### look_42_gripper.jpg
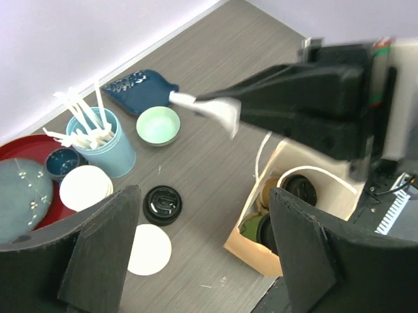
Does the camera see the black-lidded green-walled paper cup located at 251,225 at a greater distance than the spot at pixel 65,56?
No.
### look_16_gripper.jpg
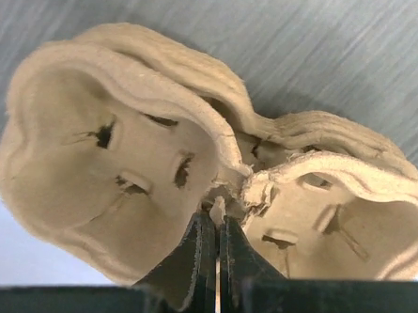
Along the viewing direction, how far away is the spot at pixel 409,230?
The spot at pixel 409,230 lies at roughly 16.5 cm from the camera.
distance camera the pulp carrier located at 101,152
The distance between the lens and the pulp carrier located at 101,152 is 19.2 cm.
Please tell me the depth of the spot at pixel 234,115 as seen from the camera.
From the lens, the spot at pixel 234,115 is about 17.6 cm away.
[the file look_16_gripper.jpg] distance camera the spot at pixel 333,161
The picture puts the spot at pixel 333,161 at a depth of 14.5 cm.
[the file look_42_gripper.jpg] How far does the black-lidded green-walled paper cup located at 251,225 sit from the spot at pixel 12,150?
In the real scene, the spot at pixel 12,150 and the black-lidded green-walled paper cup located at 251,225 are separated by 63.5 cm, point to point.
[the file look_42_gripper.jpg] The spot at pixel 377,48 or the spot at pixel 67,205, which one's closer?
From the camera's viewpoint, the closer of the spot at pixel 67,205 and the spot at pixel 377,48 is the spot at pixel 377,48.
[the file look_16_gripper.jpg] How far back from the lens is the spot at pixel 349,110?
The picture puts the spot at pixel 349,110 at a depth of 24.5 cm.
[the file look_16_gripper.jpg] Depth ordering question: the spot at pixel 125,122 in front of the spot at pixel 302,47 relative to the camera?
Yes.
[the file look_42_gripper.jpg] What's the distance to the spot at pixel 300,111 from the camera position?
The spot at pixel 300,111 sits 15.8 cm from the camera.
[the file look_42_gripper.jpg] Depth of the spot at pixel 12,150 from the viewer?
The distance between the lens and the spot at pixel 12,150 is 65.9 cm.
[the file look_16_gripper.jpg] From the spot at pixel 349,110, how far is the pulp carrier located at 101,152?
A string stretched from the spot at pixel 349,110 to the pulp carrier located at 101,152 would measure 16.1 cm.
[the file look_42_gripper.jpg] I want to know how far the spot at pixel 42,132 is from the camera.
Seen from the camera, the spot at pixel 42,132 lies at a depth of 69.7 cm.
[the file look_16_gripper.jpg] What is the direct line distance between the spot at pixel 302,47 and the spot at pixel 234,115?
distance from the spot at pixel 302,47 to the spot at pixel 234,115 is roughly 7.9 cm
